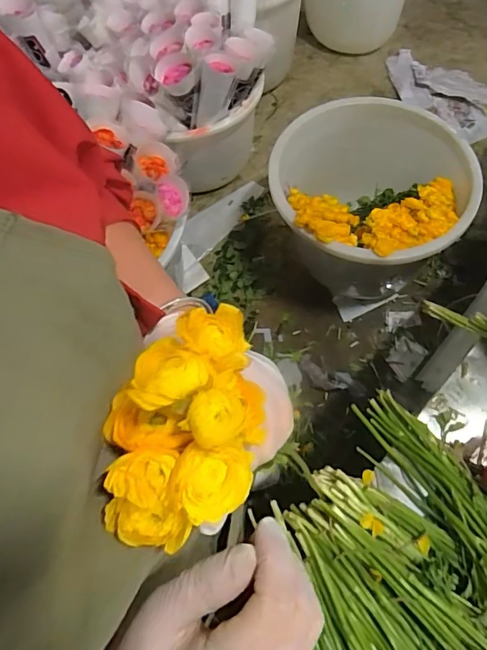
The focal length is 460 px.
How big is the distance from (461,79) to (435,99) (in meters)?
0.172

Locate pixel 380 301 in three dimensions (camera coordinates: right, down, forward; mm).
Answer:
(464, -93, 1482)

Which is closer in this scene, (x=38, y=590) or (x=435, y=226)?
(x=38, y=590)

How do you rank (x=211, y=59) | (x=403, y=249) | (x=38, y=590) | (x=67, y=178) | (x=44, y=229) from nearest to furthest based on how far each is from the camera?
(x=38, y=590), (x=44, y=229), (x=67, y=178), (x=403, y=249), (x=211, y=59)

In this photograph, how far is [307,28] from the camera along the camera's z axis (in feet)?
6.601

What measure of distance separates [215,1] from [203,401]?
1.554 metres

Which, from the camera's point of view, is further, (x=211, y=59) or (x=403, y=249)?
(x=211, y=59)

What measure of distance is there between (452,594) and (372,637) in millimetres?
91

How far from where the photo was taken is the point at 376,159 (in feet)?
4.434

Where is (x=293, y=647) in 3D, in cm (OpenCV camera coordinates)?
(2.9, 14.9, 25.0)

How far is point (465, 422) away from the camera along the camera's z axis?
23.27 inches

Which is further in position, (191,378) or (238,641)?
(238,641)

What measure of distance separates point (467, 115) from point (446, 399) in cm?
174.1

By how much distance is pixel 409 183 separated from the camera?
1.346 meters

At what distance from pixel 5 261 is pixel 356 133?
1.336 m

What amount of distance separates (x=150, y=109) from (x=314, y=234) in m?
0.569

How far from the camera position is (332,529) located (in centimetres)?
54.2

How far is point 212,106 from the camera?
4.194 ft

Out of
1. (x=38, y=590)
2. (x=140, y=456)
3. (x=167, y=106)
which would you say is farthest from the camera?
(x=167, y=106)

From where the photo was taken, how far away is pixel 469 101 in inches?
71.33

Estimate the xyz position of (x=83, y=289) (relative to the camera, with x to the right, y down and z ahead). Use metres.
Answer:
(-0.074, -0.022, 0.243)

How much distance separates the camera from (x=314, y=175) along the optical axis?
147.3 centimetres

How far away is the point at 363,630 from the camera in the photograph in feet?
1.698
